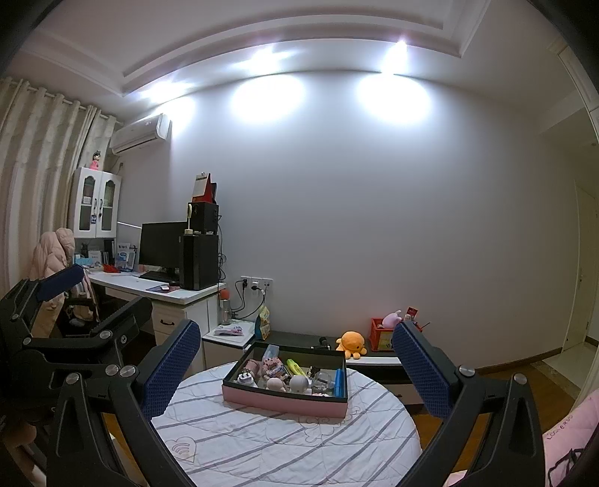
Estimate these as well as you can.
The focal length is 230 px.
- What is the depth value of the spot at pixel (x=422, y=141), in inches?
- 55.1 inches
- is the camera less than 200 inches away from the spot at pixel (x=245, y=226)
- yes
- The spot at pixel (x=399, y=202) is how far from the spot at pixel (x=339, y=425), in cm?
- 145.8 centimetres
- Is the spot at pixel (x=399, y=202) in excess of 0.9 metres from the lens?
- yes
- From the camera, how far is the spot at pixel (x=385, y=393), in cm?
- 47.7 centimetres
